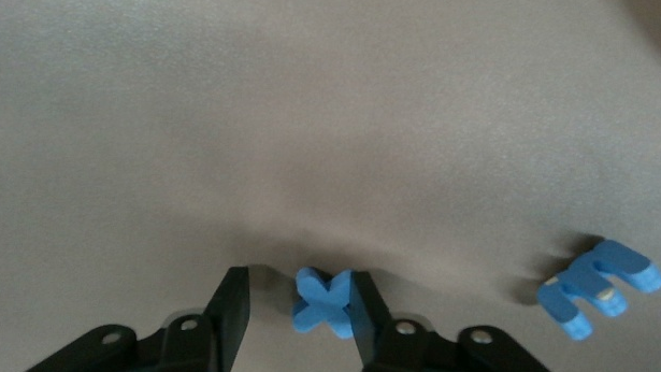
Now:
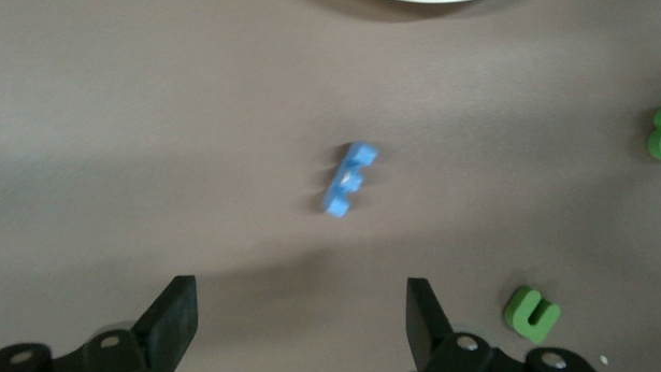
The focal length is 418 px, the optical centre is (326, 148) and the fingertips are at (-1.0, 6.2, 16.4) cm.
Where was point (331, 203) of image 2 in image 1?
[572, 318]
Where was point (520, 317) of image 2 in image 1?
out of view
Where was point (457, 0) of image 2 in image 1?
out of view
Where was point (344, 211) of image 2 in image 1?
[584, 335]
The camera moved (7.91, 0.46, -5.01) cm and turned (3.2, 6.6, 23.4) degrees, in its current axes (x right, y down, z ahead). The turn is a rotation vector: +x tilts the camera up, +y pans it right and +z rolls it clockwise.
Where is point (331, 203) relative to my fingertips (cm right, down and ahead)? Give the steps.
Same point in image 1: (572, 318)
Lens distortion: small
Corrected for the turn = (572, 318) rotated by (-3.2, -6.6, -23.4) degrees = (564, 235)
Parallax in x = 564 − 331 = 233 px
Pixels from centre = 564 − 326 = 238 px
Depth = (focal length × move right − pixels from centre × move ahead) / parallax = (418 × 7.91 − 238 × (-5.01)) / 233 = (3306.38 − (-1192.38)) / 233 = 4498.76 / 233 = 19.3 cm
Right of the camera = (x − centre x) × depth / focal length = (331 − 326) × 19.3 / 418 = 0.2 cm
Down from the camera = (y − centre y) × depth / focal length = (203 − 148) × 19.3 / 418 = 2.5 cm
From the fingertips = (right, down, depth) − fingertips = (0.2, 2.5, 19.3) − (-1.0, 6.2, 16.4) = (1.2, -3.7, 2.9) cm
Is that point where the fingertips would close? no
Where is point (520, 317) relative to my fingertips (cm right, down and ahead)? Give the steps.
Same point in image 1: out of view, so can't triangulate
Depth by eye ≈ 21.8 cm
Right of the camera = (x − centre x) × depth / focal length = (520 − 326) × 21.8 / 418 = 10.1 cm
Down from the camera = (y − centre y) × depth / focal length = (317 − 148) × 21.8 / 418 = 8.8 cm
From the fingertips = (right, down, depth) − fingertips = (10.1, 8.8, 21.8) − (-1.0, 6.2, 16.4) = (11.1, 2.6, 5.4) cm
Is that point where the fingertips would close? no
